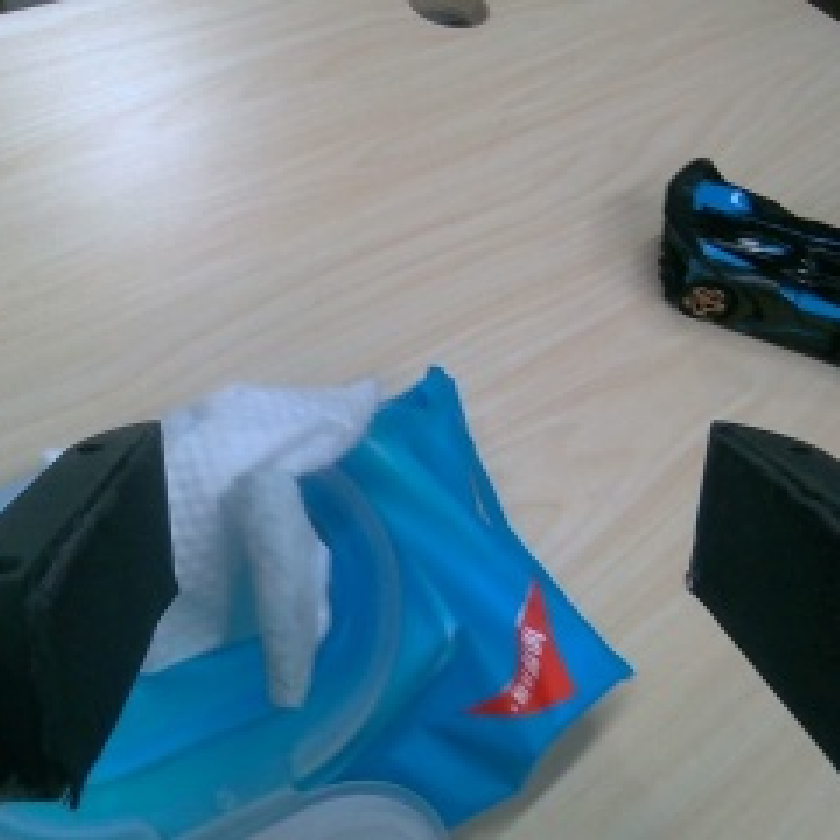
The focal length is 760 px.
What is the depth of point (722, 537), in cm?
9.2
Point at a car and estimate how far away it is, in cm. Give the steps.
Pixel: (827, 288)
Edges: (787, 347), (839, 228)
Size in pixels = √((839 - 787)² + (347 - 228)²) = 130 px
True size ≈ 5.7 cm
Distance from the camera = focal length × true size / size in pixels = 760 × 5.7 / 130 = 33.3 cm
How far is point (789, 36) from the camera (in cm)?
48.4
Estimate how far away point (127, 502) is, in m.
0.089
